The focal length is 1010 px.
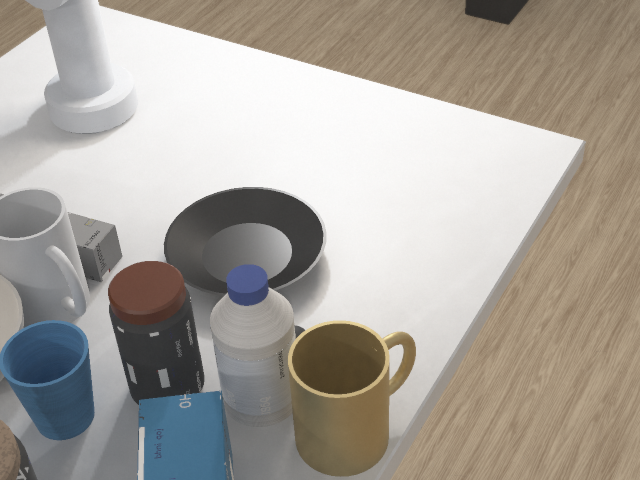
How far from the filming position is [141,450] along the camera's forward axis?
69.0cm

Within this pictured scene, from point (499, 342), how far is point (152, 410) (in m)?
1.064

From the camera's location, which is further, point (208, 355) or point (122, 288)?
point (208, 355)

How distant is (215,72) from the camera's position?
46.55 inches

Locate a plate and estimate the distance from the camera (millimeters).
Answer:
(245,237), 961 millimeters

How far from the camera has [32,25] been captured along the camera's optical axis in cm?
253.2

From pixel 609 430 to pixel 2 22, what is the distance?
1.806 meters

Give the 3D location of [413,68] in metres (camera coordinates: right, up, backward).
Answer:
(0.215, 0.394, -2.318)

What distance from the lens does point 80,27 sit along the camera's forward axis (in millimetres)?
1035

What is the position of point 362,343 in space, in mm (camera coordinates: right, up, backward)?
(32, -78, -758)

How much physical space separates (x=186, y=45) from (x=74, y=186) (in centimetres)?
28.1

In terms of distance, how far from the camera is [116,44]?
4.060ft

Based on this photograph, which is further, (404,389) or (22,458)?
(404,389)

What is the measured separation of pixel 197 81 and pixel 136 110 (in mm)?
84

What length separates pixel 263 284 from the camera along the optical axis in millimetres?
728

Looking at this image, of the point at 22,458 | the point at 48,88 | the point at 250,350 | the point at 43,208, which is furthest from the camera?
the point at 48,88

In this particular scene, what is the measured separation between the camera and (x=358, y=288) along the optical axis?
0.910m

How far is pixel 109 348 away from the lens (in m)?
0.868
